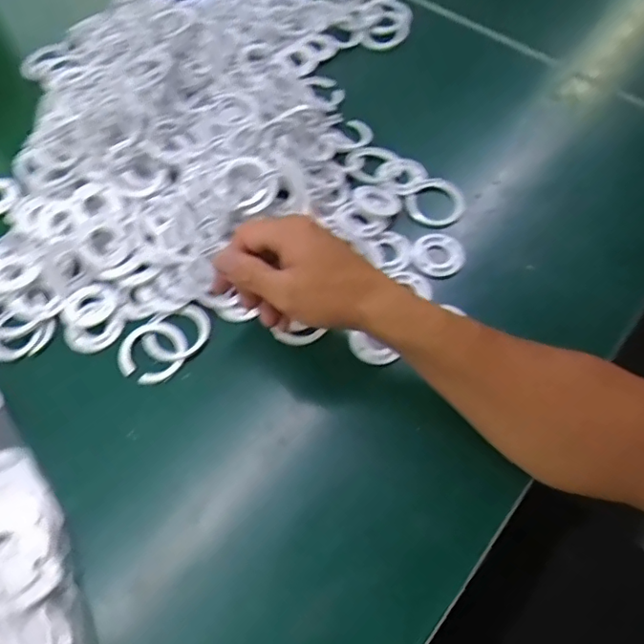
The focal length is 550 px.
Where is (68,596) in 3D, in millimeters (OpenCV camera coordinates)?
(-168, 181, 365)

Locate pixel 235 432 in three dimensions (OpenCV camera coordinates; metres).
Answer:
(-0.067, 0.086, 0.430)

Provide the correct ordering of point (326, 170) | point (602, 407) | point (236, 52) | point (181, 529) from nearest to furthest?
1. point (602, 407)
2. point (181, 529)
3. point (326, 170)
4. point (236, 52)

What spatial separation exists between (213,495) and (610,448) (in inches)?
10.84

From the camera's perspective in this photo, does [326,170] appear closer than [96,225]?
No

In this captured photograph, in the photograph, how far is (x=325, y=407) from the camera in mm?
434

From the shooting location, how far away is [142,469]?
416 millimetres

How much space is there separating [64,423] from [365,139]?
1.227 feet

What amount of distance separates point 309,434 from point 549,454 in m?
0.171

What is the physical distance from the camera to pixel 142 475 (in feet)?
1.357

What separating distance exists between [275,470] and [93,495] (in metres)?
0.134

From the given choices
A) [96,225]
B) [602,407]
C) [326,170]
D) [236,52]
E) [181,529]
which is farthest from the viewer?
[236,52]

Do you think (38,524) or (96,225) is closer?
(38,524)

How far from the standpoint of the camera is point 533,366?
0.364 m

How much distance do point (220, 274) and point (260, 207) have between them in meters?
0.109

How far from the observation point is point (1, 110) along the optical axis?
81.9 cm

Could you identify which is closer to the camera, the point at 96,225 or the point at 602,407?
the point at 602,407

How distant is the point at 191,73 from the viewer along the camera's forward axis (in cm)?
54.4

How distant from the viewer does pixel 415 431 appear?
1.393 ft

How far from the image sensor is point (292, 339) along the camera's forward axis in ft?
1.475

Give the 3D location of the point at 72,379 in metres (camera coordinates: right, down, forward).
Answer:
(-0.200, 0.046, 0.441)

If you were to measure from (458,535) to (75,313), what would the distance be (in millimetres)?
351

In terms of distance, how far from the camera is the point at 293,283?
1.196 feet
